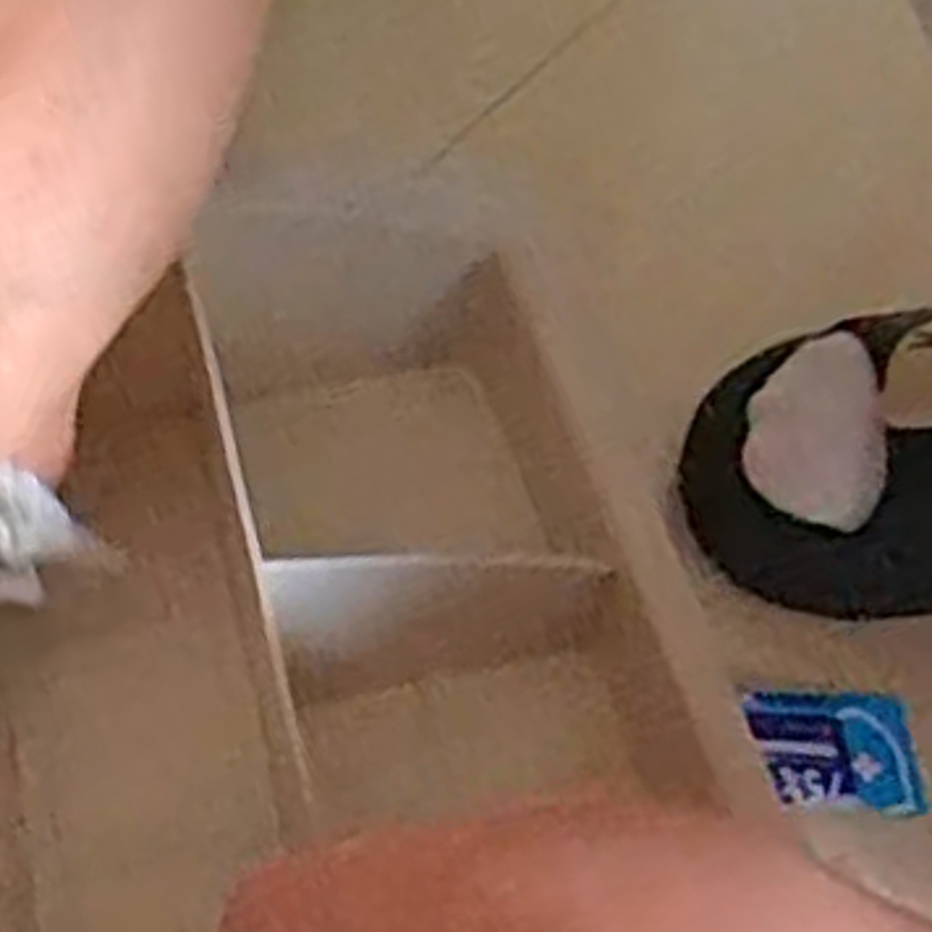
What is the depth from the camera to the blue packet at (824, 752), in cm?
52.2
